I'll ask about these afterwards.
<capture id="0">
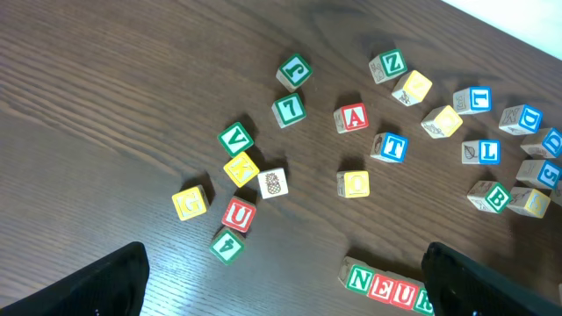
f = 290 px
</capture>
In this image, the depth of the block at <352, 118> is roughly 33.9 cm.
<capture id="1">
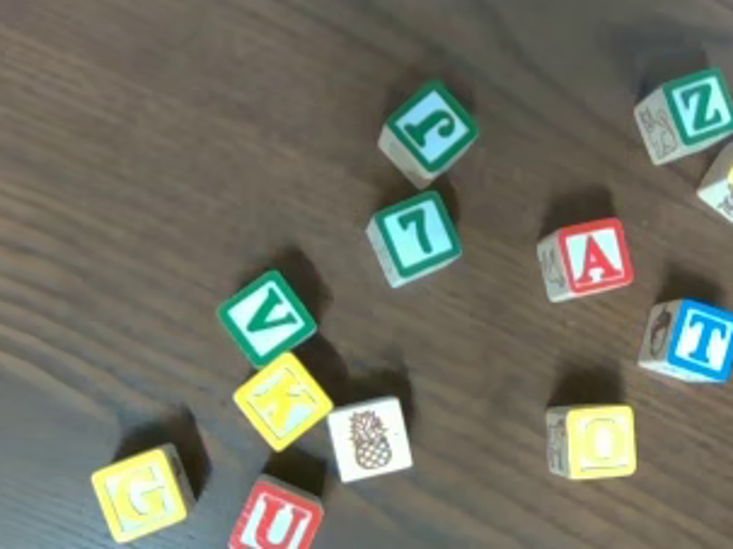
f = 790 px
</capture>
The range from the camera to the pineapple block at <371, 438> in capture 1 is 32.5 cm.
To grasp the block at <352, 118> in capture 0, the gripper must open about 3.9 cm.
